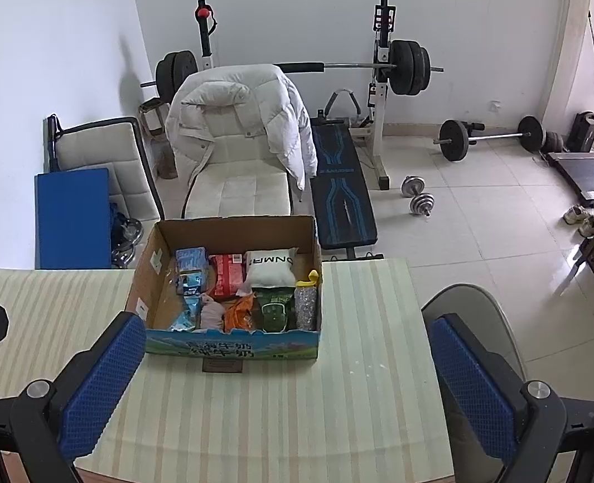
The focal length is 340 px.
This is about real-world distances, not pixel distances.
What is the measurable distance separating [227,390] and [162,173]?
1840 mm

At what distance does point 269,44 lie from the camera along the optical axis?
184.0 centimetres

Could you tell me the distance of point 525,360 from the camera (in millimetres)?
1184

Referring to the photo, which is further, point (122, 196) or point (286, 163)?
point (286, 163)

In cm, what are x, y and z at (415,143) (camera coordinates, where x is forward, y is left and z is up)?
(227.4, -84.4, 68.5)

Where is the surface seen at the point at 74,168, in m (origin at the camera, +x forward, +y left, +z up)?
(1.083, 0.839, 0.263)

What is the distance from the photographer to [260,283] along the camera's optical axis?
0.62 meters

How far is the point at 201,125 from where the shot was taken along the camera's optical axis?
52.32 inches

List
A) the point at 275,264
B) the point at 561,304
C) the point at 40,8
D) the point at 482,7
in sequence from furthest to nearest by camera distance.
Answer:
the point at 482,7
the point at 561,304
the point at 40,8
the point at 275,264

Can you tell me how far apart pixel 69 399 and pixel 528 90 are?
2.92 m

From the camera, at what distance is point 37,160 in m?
0.97

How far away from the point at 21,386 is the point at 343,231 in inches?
55.32

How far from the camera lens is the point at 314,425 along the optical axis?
50.1cm

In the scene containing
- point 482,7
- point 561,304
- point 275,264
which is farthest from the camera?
point 482,7

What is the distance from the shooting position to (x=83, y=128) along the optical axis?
1.02 meters

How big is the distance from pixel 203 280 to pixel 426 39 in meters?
2.04

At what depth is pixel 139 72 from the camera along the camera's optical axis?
5.743 feet

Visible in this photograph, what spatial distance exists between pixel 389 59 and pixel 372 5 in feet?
1.34

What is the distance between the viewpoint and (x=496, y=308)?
1.571 ft

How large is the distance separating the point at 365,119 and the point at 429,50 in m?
0.66

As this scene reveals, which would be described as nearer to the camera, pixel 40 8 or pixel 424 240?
pixel 40 8

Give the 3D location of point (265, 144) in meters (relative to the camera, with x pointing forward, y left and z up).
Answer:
(1.416, 0.134, 0.408)

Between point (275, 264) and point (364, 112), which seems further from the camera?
point (364, 112)
